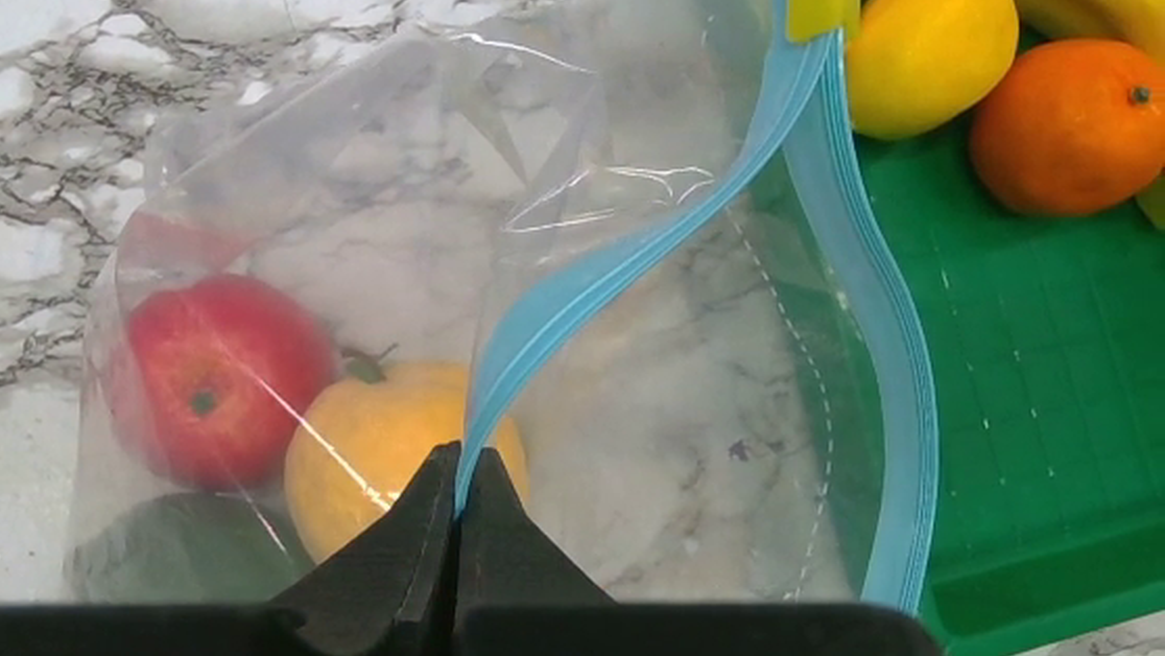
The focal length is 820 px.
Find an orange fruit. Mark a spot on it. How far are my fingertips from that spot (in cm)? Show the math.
Where the fingertips would meet: at (466, 465), depth ≈ 14.9 cm
Orange fruit: at (1070, 130), depth ≈ 32.6 cm
Ahead = object depth - fingertip depth = 32.6 - 14.9 = 17.7 cm
Right of the fingertips ≈ 23.5 cm
Down from the fingertips ≈ -11.2 cm
Total distance = √(ahead² + right² + down²) = √(17.7² + 23.5² + (-11.2)²) = 31.5 cm
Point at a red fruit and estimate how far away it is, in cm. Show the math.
Pixel: (220, 362)
Edge pixels: (160, 471), (266, 284)
Apparent span = √((266 - 160)² + (471 - 284)²) = 215 px
Physical span ≈ 7.4 cm
Distance from the camera = focal length · physical span / apparent span = 820 · 7.4 / 215 = 28.2 cm
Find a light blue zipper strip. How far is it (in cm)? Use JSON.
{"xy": [564, 299], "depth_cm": 12.8}
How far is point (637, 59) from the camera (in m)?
0.36
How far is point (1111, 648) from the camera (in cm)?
36.3
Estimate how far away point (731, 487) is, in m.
0.35
